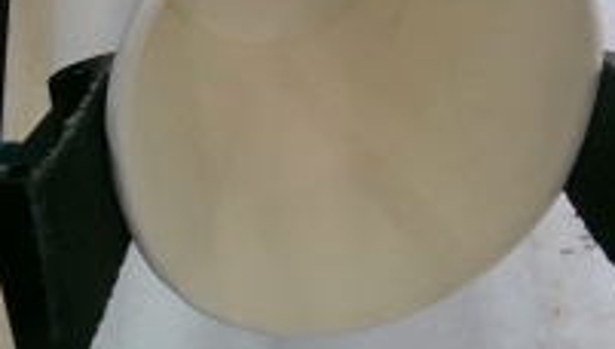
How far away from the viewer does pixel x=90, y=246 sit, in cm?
That's 8.1 centimetres.
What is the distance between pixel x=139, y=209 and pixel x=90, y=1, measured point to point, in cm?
I get 15.1 centimetres.
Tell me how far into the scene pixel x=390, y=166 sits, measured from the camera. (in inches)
It's roughly 4.6 inches from the lens.
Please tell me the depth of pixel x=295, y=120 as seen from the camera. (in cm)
Its depth is about 12.7 centimetres.
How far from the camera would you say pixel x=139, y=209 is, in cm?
Close to 8.6 centimetres.
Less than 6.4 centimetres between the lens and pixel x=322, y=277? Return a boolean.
false
